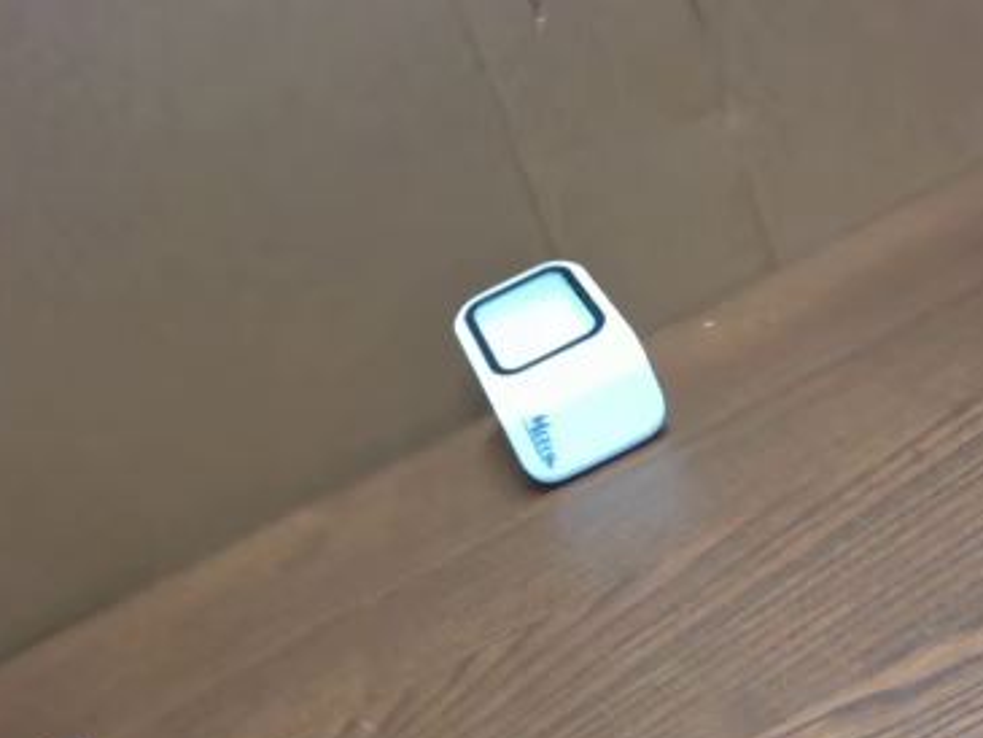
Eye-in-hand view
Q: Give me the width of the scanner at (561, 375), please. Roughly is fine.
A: approx. 9 cm
